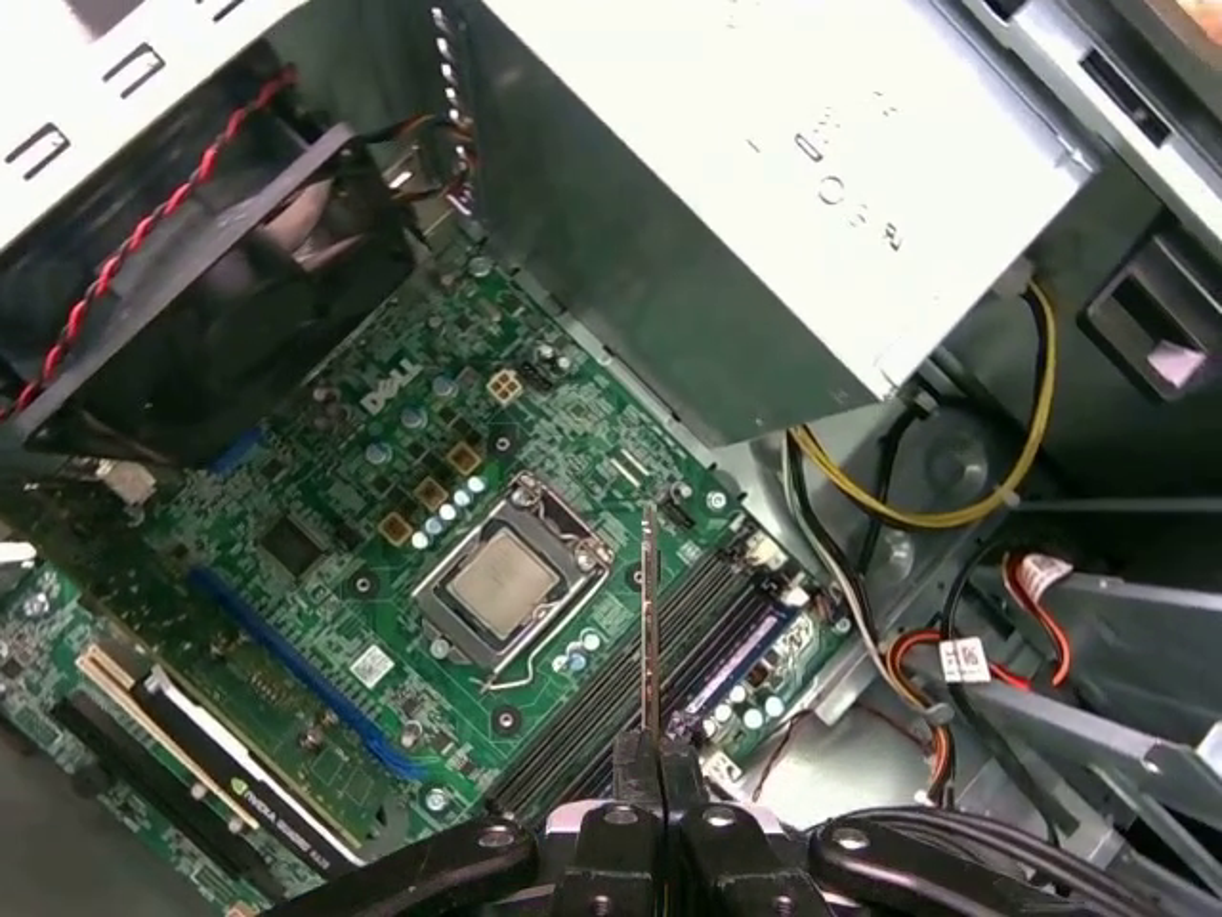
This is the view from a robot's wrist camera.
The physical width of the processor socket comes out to 49 mm.
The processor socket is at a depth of 288 mm.
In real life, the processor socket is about 68 mm long.
